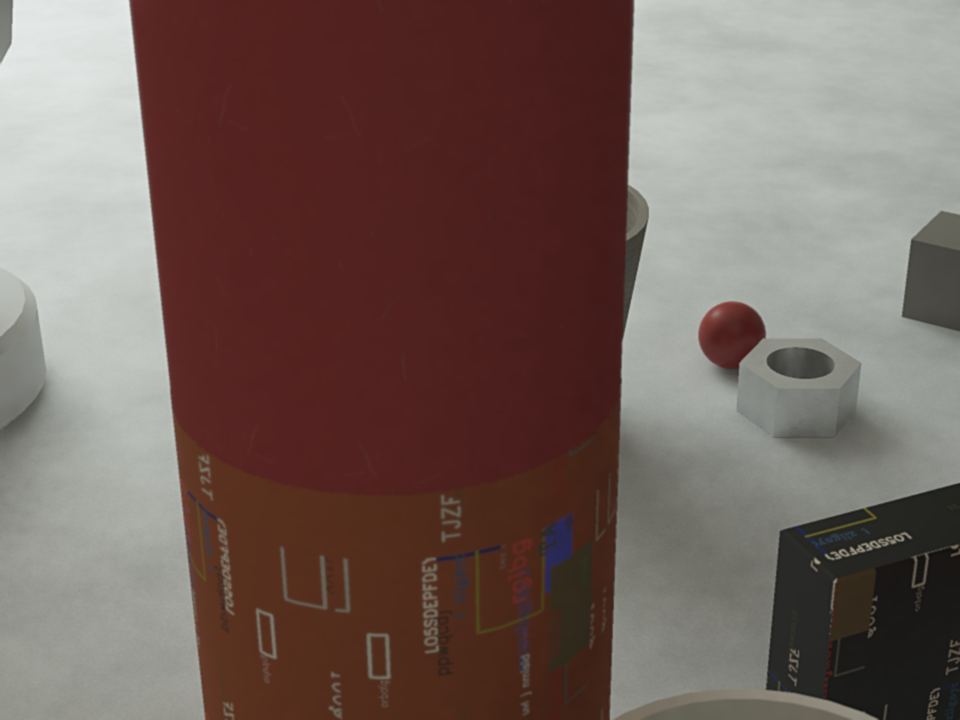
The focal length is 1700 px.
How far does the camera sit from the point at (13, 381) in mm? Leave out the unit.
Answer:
620
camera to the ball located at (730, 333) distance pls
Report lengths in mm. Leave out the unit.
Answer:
645
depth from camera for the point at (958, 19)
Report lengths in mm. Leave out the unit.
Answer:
1065
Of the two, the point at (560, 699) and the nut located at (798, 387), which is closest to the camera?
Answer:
point at (560, 699)
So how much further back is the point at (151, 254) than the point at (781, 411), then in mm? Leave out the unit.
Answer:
151
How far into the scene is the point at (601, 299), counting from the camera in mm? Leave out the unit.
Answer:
303
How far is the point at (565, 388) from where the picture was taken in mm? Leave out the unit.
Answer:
301
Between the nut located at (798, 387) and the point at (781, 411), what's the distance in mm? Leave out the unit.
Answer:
11
